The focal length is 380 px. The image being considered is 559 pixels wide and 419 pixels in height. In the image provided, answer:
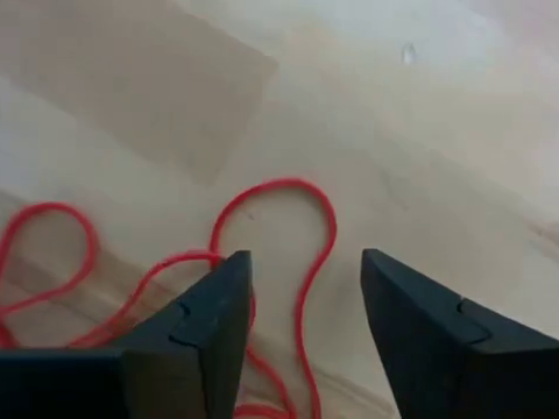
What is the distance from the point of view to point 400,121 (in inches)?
4.64

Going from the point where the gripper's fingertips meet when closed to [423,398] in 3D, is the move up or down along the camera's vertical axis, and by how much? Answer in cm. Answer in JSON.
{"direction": "down", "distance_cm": 2.0}

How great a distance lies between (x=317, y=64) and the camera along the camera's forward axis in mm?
117

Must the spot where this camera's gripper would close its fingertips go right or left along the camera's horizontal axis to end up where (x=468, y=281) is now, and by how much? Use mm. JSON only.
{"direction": "right", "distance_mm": 49}

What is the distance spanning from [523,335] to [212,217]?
82 mm

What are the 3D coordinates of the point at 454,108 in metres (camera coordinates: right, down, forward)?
(0.055, -0.032, 0.119)

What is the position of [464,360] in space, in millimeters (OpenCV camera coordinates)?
(30, 24, 61)

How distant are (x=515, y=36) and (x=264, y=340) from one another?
0.124 meters

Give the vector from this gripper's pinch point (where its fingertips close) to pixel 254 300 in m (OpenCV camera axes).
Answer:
(-0.018, 0.010, 0.006)

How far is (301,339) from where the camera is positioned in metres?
0.116

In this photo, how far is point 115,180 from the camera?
0.372 ft

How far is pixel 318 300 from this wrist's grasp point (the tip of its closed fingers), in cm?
1.2

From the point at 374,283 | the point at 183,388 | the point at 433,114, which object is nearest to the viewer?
the point at 183,388

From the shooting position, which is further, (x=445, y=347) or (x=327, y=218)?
(x=327, y=218)

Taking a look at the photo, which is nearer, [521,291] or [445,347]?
[445,347]

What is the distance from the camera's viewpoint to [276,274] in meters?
0.116

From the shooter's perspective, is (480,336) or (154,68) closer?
(480,336)

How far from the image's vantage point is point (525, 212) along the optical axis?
4.72 inches

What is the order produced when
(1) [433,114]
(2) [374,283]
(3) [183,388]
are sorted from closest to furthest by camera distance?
(3) [183,388] < (2) [374,283] < (1) [433,114]

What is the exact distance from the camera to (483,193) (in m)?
0.119

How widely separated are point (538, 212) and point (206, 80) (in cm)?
11.2

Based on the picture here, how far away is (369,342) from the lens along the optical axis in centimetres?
11.7

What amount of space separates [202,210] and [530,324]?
0.360 feet

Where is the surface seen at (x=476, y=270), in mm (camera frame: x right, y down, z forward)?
(62, 19, 119)

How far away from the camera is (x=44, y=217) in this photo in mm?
112

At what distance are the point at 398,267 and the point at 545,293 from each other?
0.062 metres

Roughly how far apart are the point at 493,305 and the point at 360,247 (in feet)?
0.153
